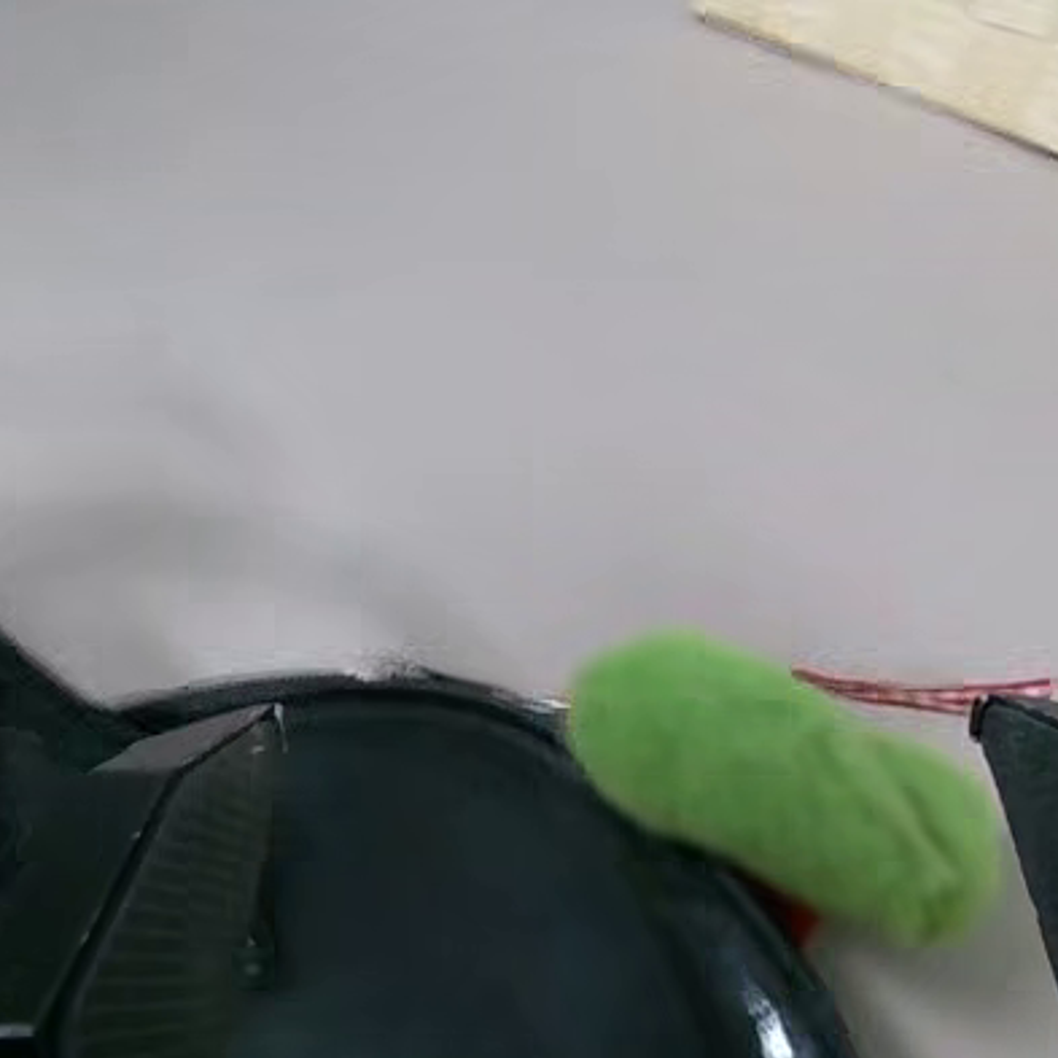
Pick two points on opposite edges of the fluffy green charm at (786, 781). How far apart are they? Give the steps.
Actual span ≈ 3.0 cm
Edge pixels: (745, 868), (826, 698)
Span in the image = √((826 − 745)² + (868 − 698)²) = 188 px
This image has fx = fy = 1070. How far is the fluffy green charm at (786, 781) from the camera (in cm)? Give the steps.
Distance = focal length × actual span / span in the image = 1070 × 3.0 / 188 = 17.1 cm
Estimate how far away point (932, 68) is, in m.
0.388
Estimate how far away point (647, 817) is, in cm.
17.6
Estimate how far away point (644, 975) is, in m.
0.170
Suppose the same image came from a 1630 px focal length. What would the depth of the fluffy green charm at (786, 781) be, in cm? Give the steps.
Distance = focal length × actual span / span in the image = 1630 × 3.0 / 188 = 26.0 cm
